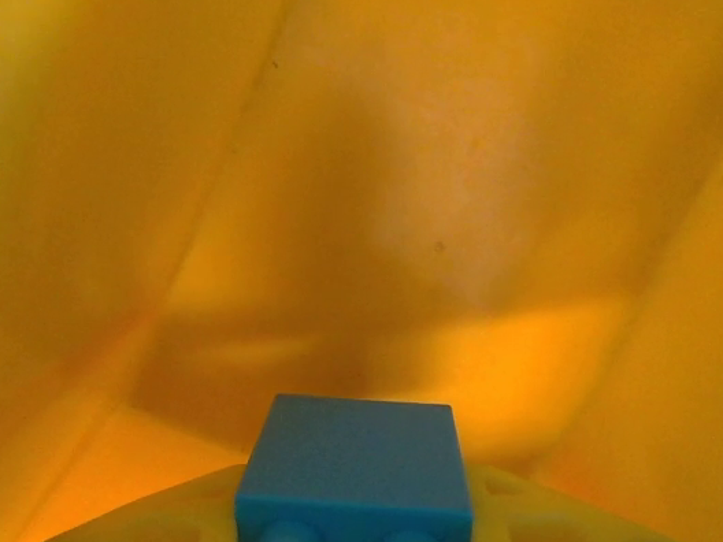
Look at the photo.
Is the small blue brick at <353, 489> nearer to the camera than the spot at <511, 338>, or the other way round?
It's the small blue brick at <353, 489>.
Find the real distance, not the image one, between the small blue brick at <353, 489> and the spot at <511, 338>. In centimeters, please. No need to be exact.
About 6 centimeters, straight-line.
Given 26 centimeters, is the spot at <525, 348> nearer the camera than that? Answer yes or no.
Yes
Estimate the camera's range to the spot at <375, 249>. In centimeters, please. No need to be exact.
It's 11 centimeters away.
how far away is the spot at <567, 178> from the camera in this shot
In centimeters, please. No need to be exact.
Close to 11 centimeters.
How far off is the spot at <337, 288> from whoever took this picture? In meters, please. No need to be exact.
Approximately 0.11 meters.
